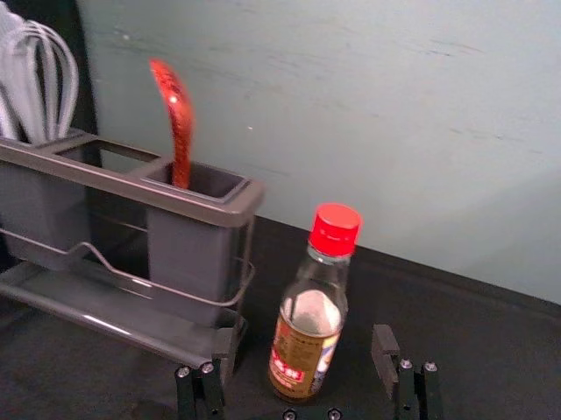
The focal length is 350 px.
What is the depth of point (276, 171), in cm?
83.0
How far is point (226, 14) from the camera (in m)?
0.707
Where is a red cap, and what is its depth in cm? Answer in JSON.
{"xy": [334, 235], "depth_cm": 20.7}
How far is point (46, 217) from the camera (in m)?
0.278
